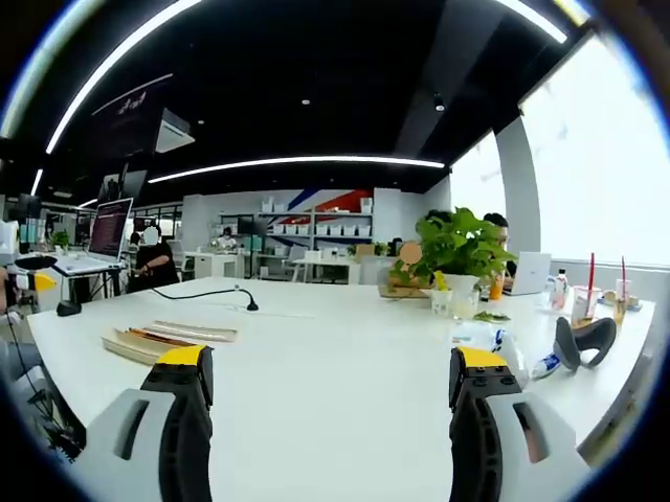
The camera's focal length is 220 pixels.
the surface at column 179, row 173 camera distance (meters) = 3.608
dist the surface at column 337, row 359 to the surface at column 261, row 378 (meters) = 0.143
the surface at column 352, row 435 vs the surface at column 411, row 337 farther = surface at column 411, row 337
far object the surface at column 337, row 359 vs the surface at column 221, row 228 = surface at column 221, row 228
nearest to cam (the surface at column 261, row 378|the surface at column 275, row 279) = surface at column 261, row 378
